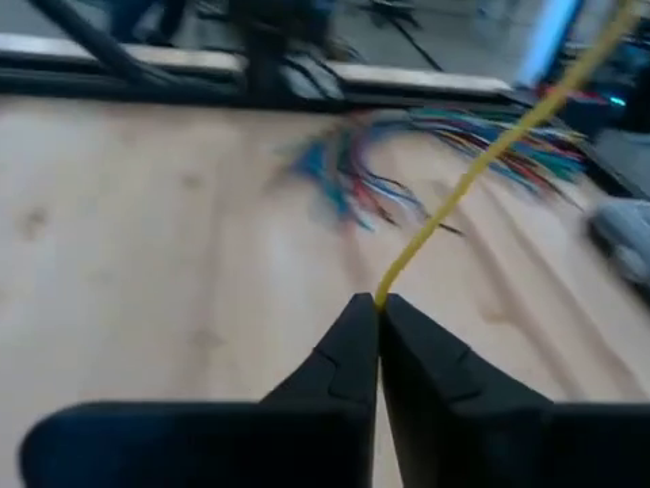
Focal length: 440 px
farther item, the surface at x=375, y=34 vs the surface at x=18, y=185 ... the surface at x=375, y=34
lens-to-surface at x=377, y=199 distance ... 40.1 centimetres
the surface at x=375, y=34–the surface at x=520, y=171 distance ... 341.5 centimetres
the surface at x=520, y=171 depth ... 47.6 centimetres
